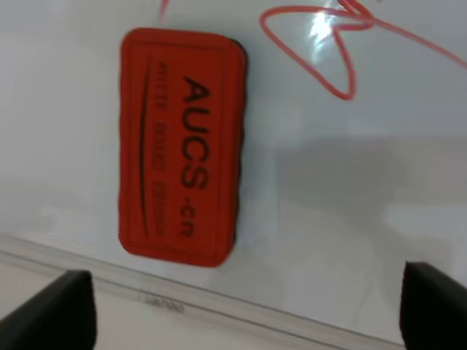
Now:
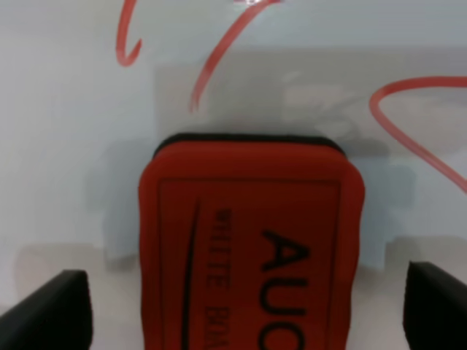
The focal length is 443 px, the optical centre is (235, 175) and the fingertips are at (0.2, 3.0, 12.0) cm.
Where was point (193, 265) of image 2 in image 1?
[146, 95]
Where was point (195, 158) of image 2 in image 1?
[147, 31]
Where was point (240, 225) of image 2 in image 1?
[172, 72]
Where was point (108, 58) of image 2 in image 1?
out of view
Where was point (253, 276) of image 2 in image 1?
[179, 105]
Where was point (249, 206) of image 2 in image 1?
[176, 61]
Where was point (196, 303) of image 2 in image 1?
[148, 119]
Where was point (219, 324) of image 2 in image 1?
[160, 134]
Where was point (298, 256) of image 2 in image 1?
[204, 94]
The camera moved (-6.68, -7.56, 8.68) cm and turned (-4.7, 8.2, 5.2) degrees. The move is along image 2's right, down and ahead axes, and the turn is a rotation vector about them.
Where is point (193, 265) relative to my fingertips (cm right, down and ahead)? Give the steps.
Match in image 1: (146, 95)
Lens distortion: small
Corrected for the turn = (146, 95) rotated by (4.7, -8.2, -5.2) degrees = (66, 65)
Disparity in y = 65 - 265 = -200 px
Pixels from centre = 65 - 175 = -110 px
Depth = (focal length * move down - pixels from centre * move ahead) / disparity = (443 * (-7.56) - (-110) * 8.68) / (-200) = (-3349.08 - (-954.8)) / (-200) = -2394.28 / (-200) = 12.0 cm
Right of the camera = (x - centre x) * depth / focal length = (193 - 235) * 12.0 / 443 = -1.1 cm
Down from the camera = (y - centre y) * depth / focal length = (265 - 175) * 12.0 / 443 = 2.4 cm
Offset = (right, down, depth) - fingertips = (-1.1, 2.4, 12.0) - (0.2, 3.0, 12.0) = (-1.3, -0.6, 0.0) cm
Between the fingers? yes
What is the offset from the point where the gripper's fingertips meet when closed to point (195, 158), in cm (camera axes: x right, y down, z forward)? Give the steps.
Match in image 1: (147, 31)
Lens distortion: small
Corrected for the turn = (147, 31) rotated by (4.7, -8.2, -5.2) degrees = (59, -5)
Disparity in y = -5 - 158 = -163 px
Pixels from centre = -5 - 175 = -180 px
Depth = (focal length * move down - pixels from centre * move ahead) / disparity = (443 * (-7.56) - (-180) * 8.68) / (-163) = (-3349.08 - (-1562.4)) / (-163) = -1786.68 / (-163) = 11.0 cm
Right of the camera = (x - centre x) * depth / focal length = (195 - 235) * 11.0 / 443 = -1.0 cm
Down from the camera = (y - centre y) * depth / focal length = (158 - 175) * 11.0 / 443 = -0.4 cm
Offset = (right, down, depth) - fingertips = (-1.0, -0.4, 11.0) - (0.2, 3.0, 12.0) = (-1.2, -3.4, -1.0) cm
Between the fingers? no
